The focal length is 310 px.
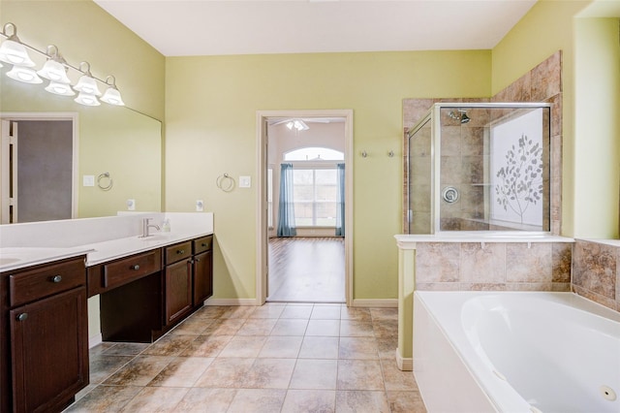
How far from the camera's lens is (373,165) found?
3.22 metres

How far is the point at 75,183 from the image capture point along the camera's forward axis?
2219 mm

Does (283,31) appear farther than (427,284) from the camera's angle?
Yes

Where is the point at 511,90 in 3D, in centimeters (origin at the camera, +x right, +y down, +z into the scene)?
(177, -101, 272)

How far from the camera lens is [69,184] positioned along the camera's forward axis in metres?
2.17

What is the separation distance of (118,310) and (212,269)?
3.32 ft

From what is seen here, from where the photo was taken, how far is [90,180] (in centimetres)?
236

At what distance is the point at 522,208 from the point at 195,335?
110 inches

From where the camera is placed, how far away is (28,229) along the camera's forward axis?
6.22ft

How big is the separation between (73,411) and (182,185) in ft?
7.05

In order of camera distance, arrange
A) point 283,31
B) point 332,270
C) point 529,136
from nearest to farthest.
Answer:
1. point 529,136
2. point 283,31
3. point 332,270

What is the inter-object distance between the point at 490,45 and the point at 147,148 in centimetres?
353

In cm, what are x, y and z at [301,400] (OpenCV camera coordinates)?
(-5, 109, 175)

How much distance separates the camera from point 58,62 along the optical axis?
2.01 m

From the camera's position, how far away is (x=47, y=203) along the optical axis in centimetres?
202

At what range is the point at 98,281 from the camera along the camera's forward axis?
6.16 ft

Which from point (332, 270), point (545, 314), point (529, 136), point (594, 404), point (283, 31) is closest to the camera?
point (594, 404)

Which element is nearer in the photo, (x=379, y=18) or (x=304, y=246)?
(x=379, y=18)

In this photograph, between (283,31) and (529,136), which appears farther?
(283,31)

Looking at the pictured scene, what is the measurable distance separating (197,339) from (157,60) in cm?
276

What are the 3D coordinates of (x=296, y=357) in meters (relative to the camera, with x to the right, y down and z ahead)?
(-0.09, 1.08, 2.23)

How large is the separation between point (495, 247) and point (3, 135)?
299cm

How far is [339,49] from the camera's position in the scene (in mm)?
3160
